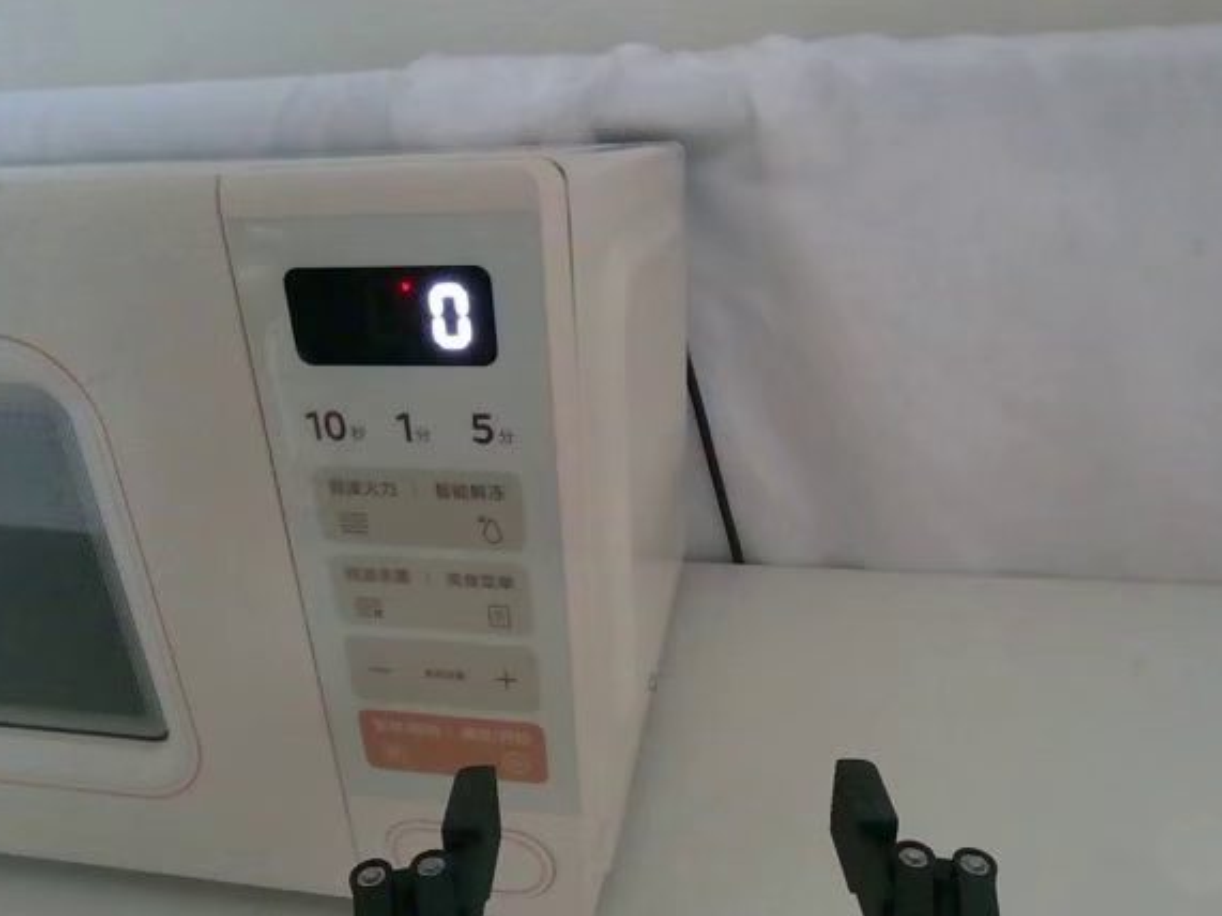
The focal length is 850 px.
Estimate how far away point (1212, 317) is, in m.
0.431
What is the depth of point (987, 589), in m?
0.502
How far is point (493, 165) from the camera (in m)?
0.187
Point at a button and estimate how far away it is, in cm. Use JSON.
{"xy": [414, 741], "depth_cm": 25.7}
